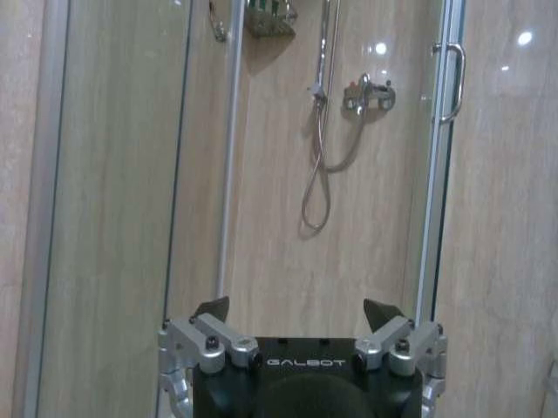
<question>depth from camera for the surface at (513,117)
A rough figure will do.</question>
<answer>around 920 millimetres</answer>
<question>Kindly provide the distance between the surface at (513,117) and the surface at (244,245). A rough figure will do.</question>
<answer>around 1006 millimetres</answer>
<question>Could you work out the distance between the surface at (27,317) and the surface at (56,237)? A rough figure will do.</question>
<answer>around 130 millimetres</answer>
